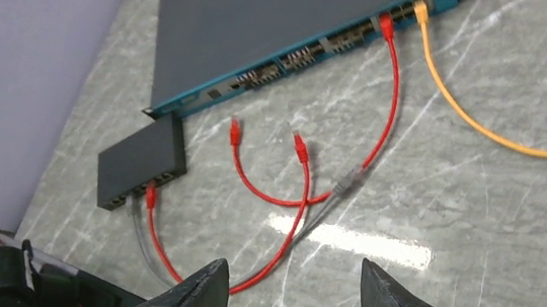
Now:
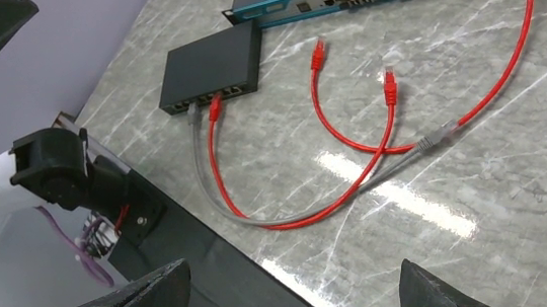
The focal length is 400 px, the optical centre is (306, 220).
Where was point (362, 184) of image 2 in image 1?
[295, 236]
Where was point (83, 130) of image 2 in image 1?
[26, 241]
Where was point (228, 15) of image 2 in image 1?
[148, 112]
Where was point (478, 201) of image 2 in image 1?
[395, 227]
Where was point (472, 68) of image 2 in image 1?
[364, 118]
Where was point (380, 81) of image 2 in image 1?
[292, 143]
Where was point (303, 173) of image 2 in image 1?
[242, 238]
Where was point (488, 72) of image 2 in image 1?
[378, 119]
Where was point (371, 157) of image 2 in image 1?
[297, 210]
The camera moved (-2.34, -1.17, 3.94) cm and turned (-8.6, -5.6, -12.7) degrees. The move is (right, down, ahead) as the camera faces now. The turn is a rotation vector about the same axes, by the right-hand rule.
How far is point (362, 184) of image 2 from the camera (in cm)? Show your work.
Same point in image 1: (295, 236)
Lens distortion: small
With the camera's turn undone = (295, 236) rotated by (8.6, 5.6, 12.7) degrees = (337, 178)
Disparity in x = 337 - 362 = -25 px
Pixels from centre = 337 - 306 = 31 px
Depth = (focal length * move right - pixels from centre * move ahead) / disparity = (400 * (-2.34) - 31 * 3.94) / (-25) = (-936 - 122.14) / (-25) = -1058.14 / (-25) = 42.3 cm
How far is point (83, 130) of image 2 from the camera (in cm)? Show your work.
Same point in image 1: (26, 241)
Lens distortion: small
With the camera's turn undone = (26, 241) rotated by (8.6, 5.6, 12.7) degrees = (86, 127)
Disparity in x = 86 - 83 = 3 px, too small to triangulate
Estimated depth ~ 61.1 cm
